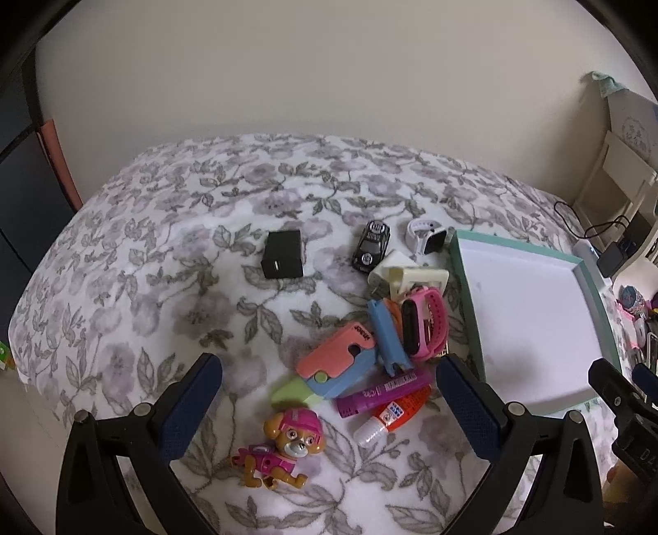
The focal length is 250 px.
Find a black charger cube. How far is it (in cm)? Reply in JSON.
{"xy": [282, 261], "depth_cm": 25.4}
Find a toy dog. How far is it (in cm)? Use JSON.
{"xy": [295, 433], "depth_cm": 15.6}
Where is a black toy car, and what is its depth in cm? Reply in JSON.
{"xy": [373, 242], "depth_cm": 27.5}
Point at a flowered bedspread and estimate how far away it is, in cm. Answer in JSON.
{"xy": [151, 279], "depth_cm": 26.8}
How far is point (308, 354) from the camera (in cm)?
20.9
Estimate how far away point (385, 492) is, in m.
0.149
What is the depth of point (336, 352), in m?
0.205
